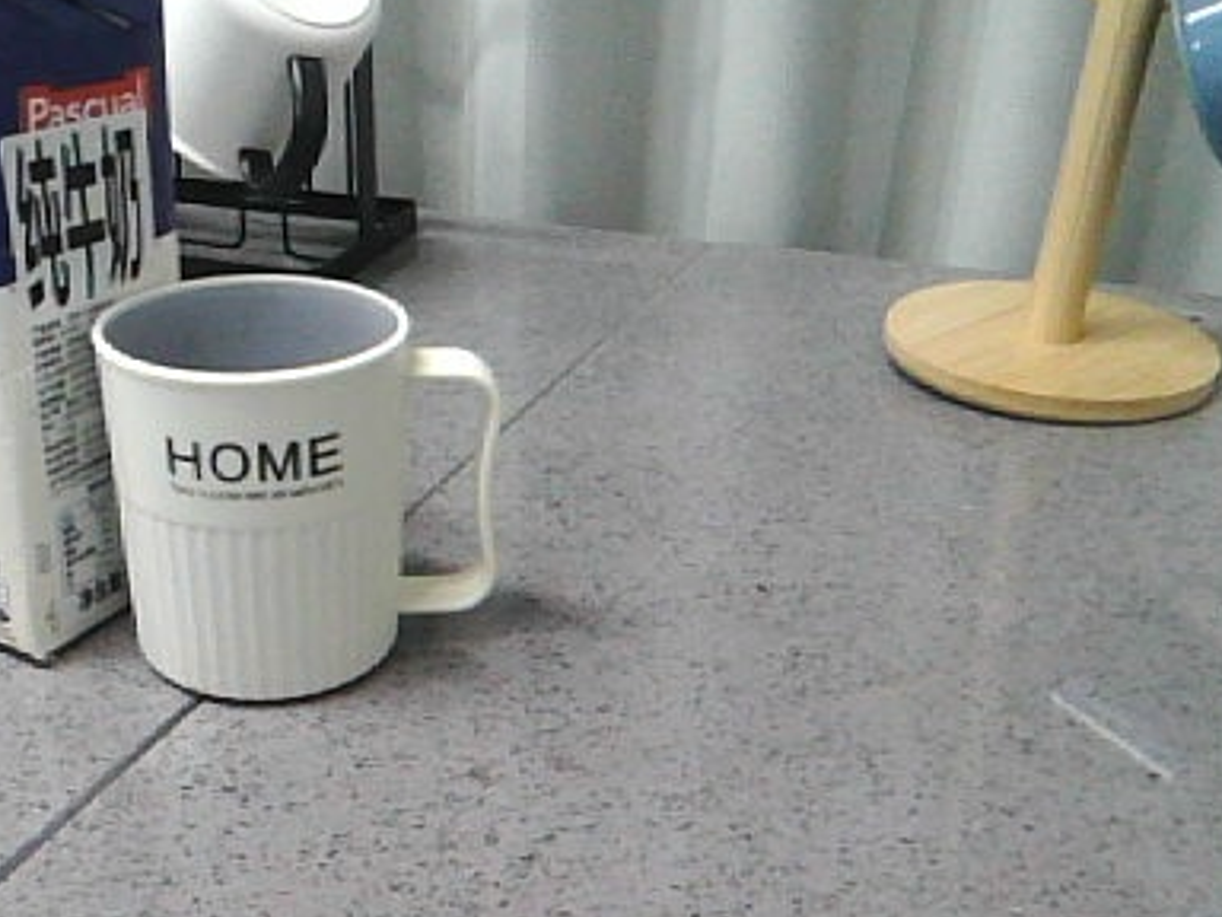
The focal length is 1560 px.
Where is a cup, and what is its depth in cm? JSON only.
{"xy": [252, 390], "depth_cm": 37.6}
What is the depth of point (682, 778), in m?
0.395
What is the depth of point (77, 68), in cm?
38.8
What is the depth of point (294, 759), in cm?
40.5
